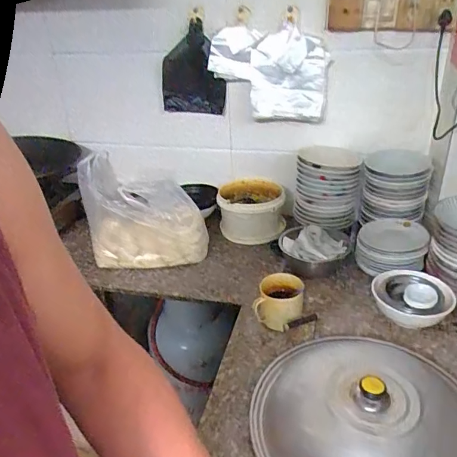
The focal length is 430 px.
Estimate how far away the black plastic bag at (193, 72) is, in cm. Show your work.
Endpoints: (197, 17), (197, 113)
Real span ≈ 30.7 cm
Span in pixels = 113 - 17 = 96 px
Distance from the camera = focal length * real span / span in pixels = 430 * 30.7 / 96 = 137.5 cm
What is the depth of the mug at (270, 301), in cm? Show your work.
Endpoints: (281, 272), (281, 332)
Real span ≈ 13.6 cm
Span in pixels = 332 - 272 = 60 px
Distance from the camera = focal length * real span / span in pixels = 430 * 13.6 / 60 = 97.5 cm
